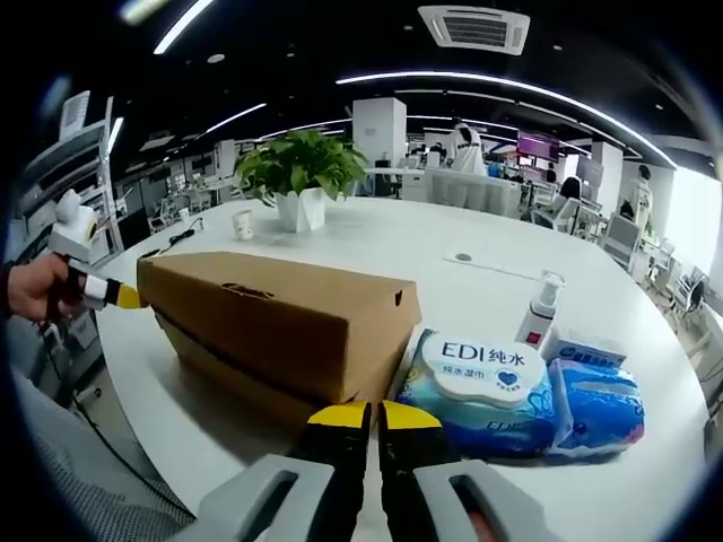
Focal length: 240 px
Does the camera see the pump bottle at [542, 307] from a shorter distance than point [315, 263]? yes
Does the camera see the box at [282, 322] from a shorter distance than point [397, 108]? yes
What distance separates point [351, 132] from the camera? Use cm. About 481.7 centimeters from the camera.
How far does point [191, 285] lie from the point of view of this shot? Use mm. Looks like 131 millimeters.
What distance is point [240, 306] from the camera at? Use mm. It's about 113 millimeters away.
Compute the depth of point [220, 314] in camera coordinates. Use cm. Roughly 12.4 centimeters from the viewpoint.
